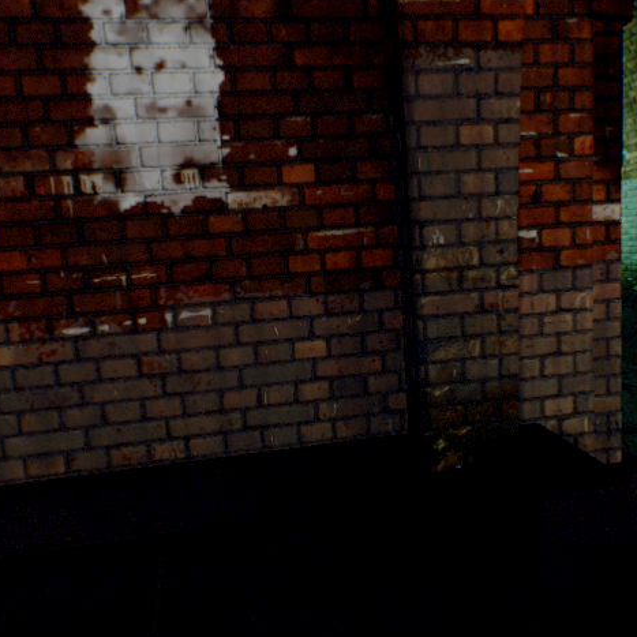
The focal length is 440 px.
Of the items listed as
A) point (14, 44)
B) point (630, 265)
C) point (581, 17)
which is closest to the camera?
point (14, 44)

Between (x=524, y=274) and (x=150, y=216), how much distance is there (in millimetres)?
1564

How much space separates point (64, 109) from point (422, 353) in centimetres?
166

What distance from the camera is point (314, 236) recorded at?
1.80 metres

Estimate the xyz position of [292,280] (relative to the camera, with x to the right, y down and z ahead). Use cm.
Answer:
(-11, -16, 182)

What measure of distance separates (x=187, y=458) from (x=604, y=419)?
1.99 m

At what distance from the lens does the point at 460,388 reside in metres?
1.81

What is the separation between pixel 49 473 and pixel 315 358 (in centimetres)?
117

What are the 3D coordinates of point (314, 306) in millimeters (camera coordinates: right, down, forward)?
(-19, -58, 1849)

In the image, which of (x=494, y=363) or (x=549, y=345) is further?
(x=549, y=345)

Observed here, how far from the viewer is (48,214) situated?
5.34 ft

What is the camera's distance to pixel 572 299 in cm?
192

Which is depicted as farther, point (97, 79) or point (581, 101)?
point (581, 101)

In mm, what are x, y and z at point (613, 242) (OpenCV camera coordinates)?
(1398, -369, 2076)

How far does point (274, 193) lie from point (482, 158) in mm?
822

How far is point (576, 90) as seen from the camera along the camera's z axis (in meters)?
1.76

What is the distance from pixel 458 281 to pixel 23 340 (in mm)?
1720

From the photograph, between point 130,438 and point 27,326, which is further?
point 130,438

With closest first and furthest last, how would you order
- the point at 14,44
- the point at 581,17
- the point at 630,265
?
the point at 14,44, the point at 581,17, the point at 630,265

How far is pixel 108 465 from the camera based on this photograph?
1.83m

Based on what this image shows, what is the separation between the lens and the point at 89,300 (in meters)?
1.71

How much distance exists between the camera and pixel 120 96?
1.59 metres

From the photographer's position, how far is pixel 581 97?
5.80 ft
